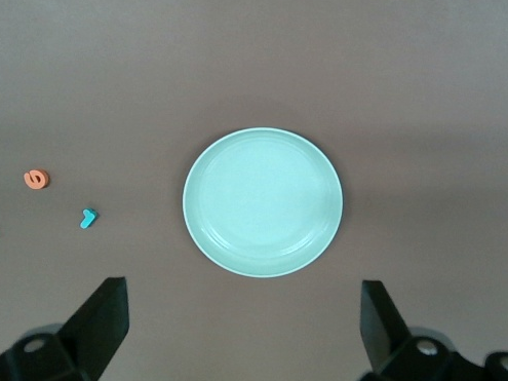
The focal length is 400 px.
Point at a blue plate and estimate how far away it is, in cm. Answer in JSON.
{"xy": [262, 193], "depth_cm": 51.3}
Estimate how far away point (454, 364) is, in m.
0.101
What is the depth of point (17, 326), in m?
0.556
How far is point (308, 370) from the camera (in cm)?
57.5
